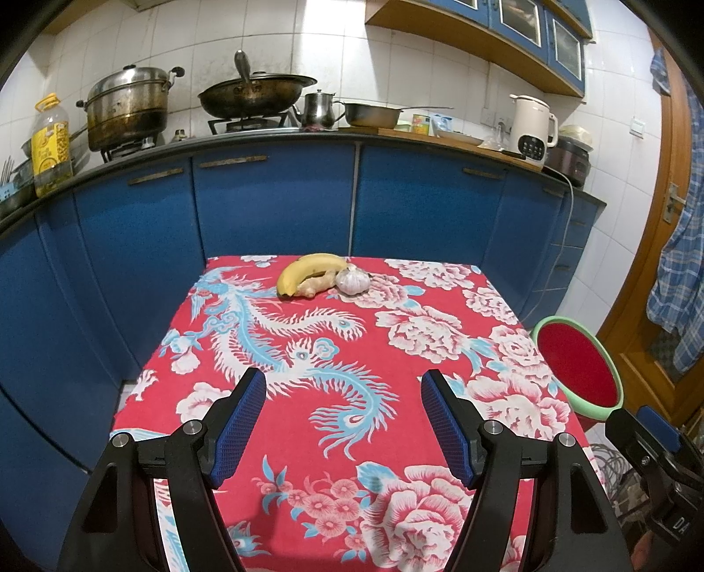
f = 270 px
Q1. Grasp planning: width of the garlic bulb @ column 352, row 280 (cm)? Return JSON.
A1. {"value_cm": 5.4}

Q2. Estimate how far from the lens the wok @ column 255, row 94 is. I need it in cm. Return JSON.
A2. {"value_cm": 52.2}

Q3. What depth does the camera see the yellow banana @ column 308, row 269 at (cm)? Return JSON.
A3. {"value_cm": 45.2}

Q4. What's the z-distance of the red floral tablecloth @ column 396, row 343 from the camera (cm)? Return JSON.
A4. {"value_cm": 35.3}

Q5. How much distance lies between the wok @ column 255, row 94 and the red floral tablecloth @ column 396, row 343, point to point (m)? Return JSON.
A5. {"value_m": 0.680}

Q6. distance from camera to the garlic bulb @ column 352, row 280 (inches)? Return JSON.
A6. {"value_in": 16.6}

